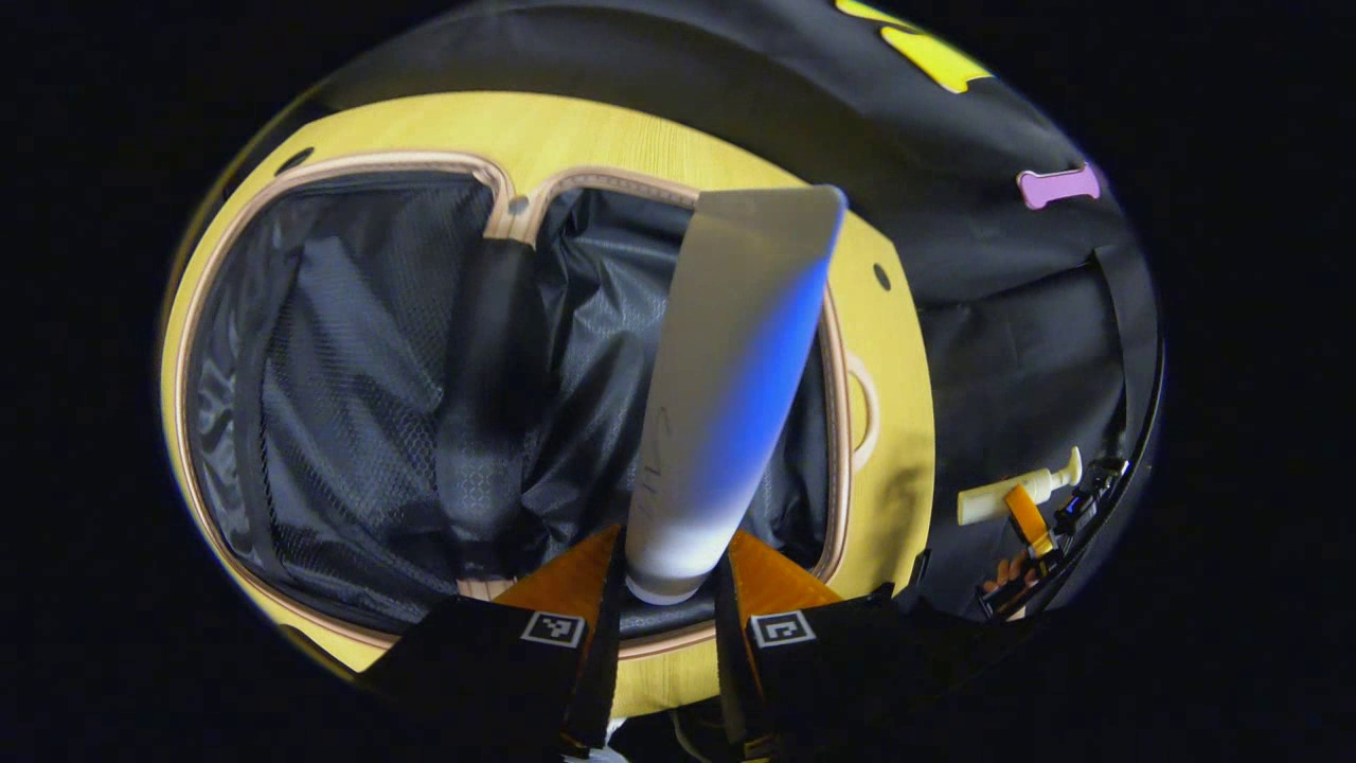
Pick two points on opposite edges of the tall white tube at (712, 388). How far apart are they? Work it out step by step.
Physical size ≈ 3.1 cm
Endpoints: (654, 374), (791, 408)
Apparent size = √((791 − 654)² + (408 − 374)²) = 141 px
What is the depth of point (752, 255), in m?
0.05
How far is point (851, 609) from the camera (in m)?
0.06
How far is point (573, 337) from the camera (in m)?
0.19
